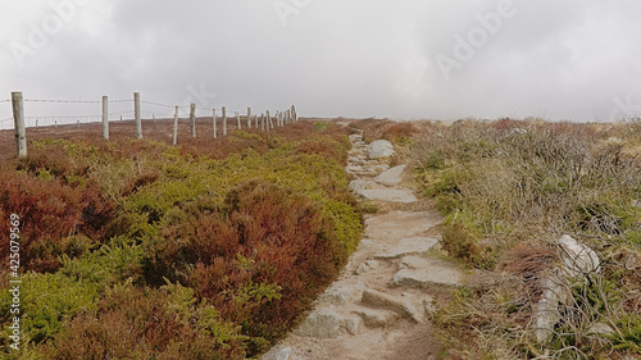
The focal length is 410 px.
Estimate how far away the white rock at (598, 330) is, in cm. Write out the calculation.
Edge pixels: (587, 329), (614, 332)
Physical span ≈ 19.7 cm
Apparent span = √((614 - 587)² + (332 - 329)²) = 27 px
Distance = focal length × physical span / apparent span = 410 × 19.7 / 27 = 299.1 cm
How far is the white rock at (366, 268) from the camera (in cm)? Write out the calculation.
Edge pixels: (353, 271), (378, 262)
Physical span ≈ 35.9 cm
Apparent span = √((378 - 353)² + (271 - 262)²) = 27 px
Distance = focal length × physical span / apparent span = 410 × 35.9 / 27 = 545.1 cm
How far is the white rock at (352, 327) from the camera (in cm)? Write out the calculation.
Edge pixels: (353, 316), (353, 335)
Physical span ≈ 19.3 cm
Apparent span = 335 - 316 = 19 px
Distance = focal length × physical span / apparent span = 410 × 19.3 / 19 = 416.5 cm
